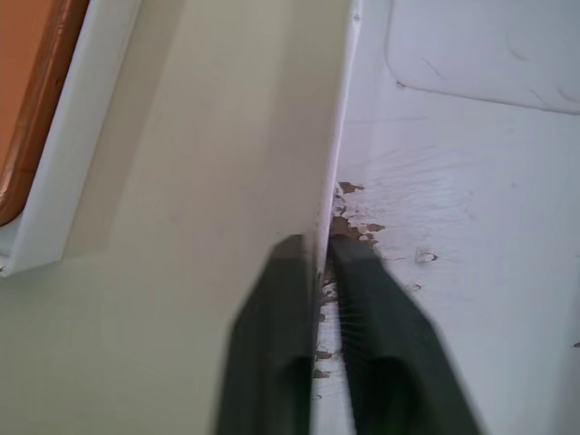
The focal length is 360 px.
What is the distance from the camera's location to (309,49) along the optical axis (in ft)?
0.374

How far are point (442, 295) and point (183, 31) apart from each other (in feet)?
0.392

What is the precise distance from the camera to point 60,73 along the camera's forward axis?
0.293 feet

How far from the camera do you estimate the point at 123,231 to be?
4.48 inches

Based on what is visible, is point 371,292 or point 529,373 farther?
point 529,373

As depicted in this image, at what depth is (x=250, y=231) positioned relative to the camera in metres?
0.113

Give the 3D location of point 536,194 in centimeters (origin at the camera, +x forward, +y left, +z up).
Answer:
(11.5, -8.2, 0.8)

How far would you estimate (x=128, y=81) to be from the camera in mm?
114

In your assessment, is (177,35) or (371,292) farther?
(177,35)

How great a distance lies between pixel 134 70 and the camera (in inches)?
4.50

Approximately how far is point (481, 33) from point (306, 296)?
0.348ft

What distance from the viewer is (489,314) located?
0.115 metres

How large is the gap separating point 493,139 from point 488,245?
35 millimetres

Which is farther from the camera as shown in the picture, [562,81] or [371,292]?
[562,81]

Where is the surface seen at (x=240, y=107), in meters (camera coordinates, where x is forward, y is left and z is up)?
(0.114, 0.014, 0.035)

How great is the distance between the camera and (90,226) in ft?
0.372

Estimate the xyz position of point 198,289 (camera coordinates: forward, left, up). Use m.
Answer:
(0.113, 0.028, -0.023)

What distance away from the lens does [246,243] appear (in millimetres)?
113

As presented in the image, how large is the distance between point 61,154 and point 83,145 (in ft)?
0.039

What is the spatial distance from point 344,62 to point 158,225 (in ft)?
0.259

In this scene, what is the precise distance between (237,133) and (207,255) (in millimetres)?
40
